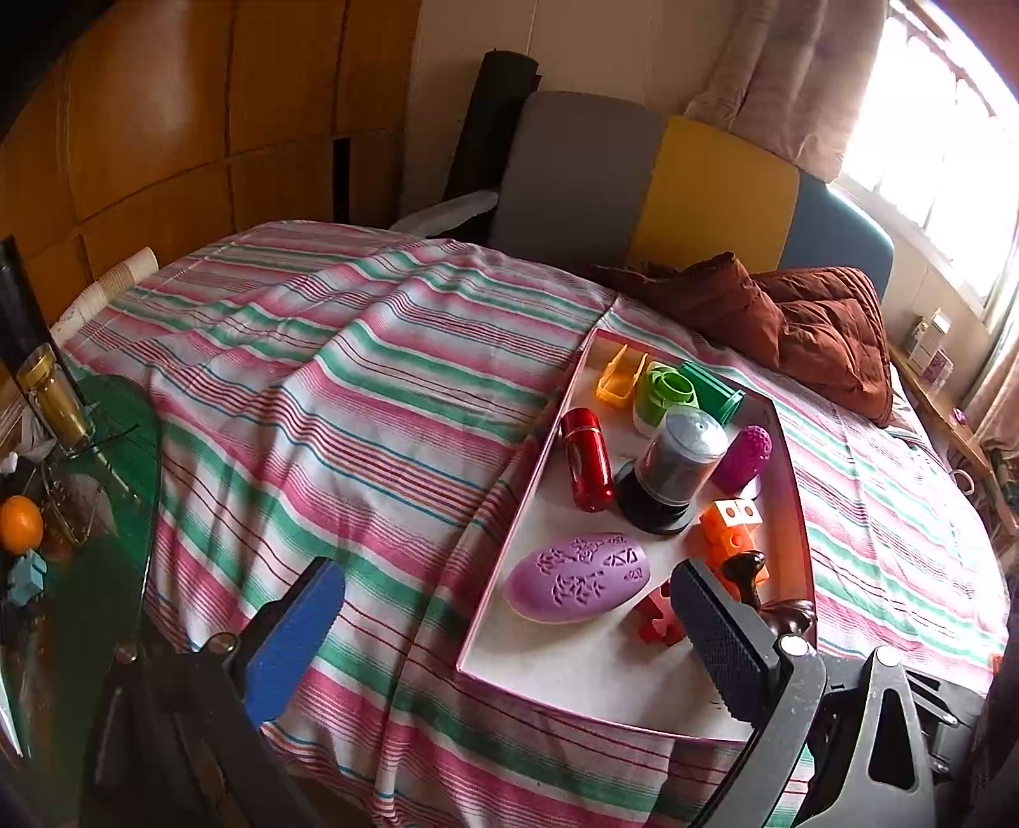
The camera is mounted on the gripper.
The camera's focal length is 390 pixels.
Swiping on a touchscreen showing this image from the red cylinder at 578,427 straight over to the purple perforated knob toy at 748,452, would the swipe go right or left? right
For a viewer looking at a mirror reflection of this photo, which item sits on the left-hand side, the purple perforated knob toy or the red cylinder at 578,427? the purple perforated knob toy
